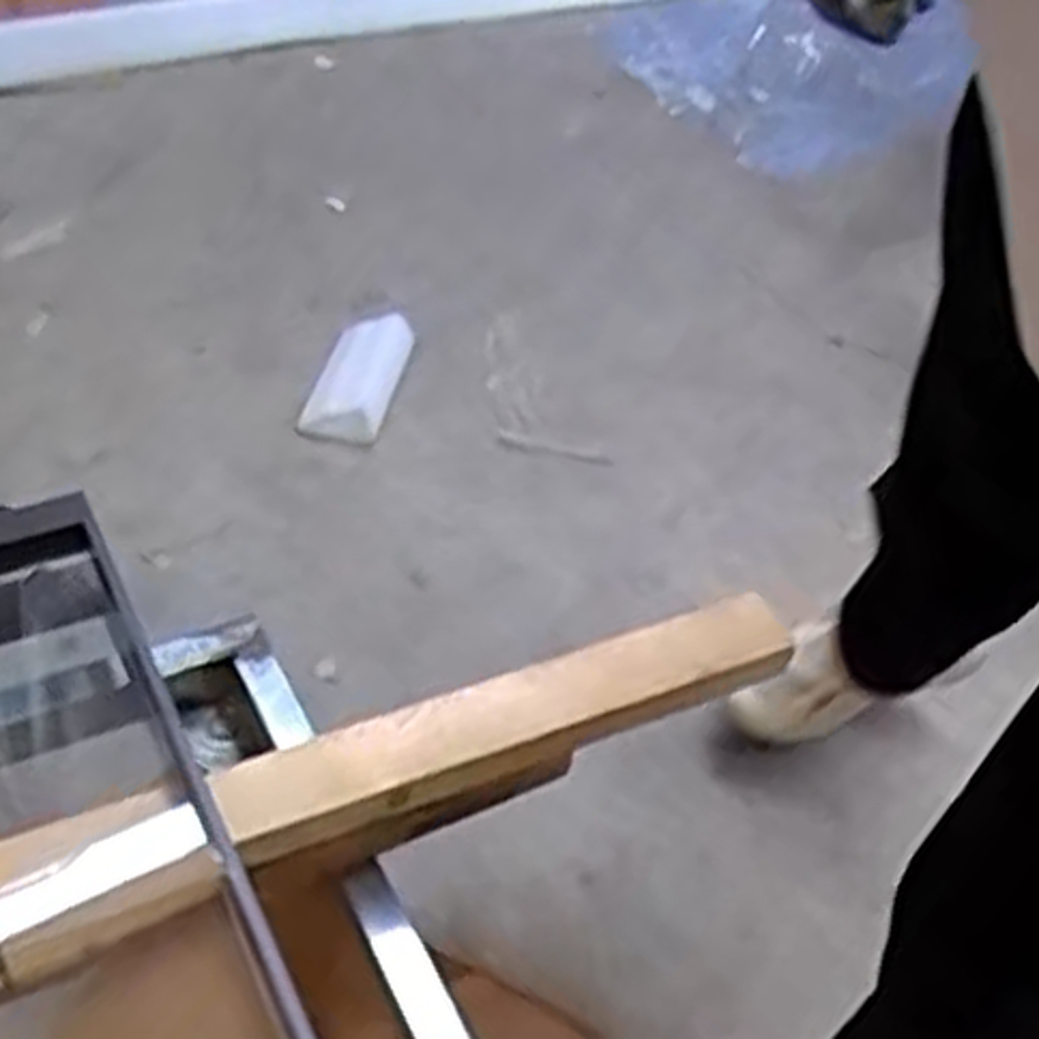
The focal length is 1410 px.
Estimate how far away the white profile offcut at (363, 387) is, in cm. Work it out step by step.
Opposite edges: (387, 313), (333, 441)
Real size ≈ 16.8 cm
Apparent size = √((387 − 333)² + (441 − 313)²) = 139 px
Depth = focal length × real size / apparent size = 1410 × 16.8 / 139 = 170.4 cm
